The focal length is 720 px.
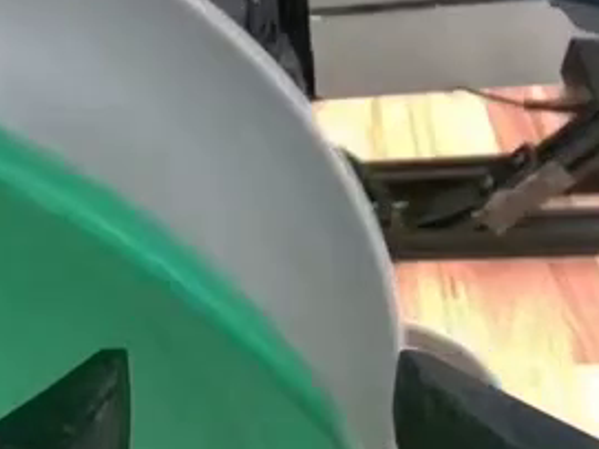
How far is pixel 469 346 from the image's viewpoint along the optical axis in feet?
1.253

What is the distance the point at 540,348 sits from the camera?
38.1 centimetres

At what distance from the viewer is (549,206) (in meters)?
0.443

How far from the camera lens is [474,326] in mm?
393

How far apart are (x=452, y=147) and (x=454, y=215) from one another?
0.320 feet

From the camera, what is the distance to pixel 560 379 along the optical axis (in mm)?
366

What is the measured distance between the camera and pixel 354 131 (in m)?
0.527

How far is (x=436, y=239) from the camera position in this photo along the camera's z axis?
1.399 feet

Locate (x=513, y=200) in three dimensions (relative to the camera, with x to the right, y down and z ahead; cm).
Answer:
(11.1, -1.2, 40.6)

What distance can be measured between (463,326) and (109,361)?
0.319 m

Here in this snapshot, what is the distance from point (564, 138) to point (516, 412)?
0.335 meters

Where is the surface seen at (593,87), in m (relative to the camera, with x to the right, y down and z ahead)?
(0.185, -0.087, 0.502)

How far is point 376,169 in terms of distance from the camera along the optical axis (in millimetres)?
471

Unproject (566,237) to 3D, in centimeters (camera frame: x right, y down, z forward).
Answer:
(14.5, 0.8, 42.5)

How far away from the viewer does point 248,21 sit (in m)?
0.340
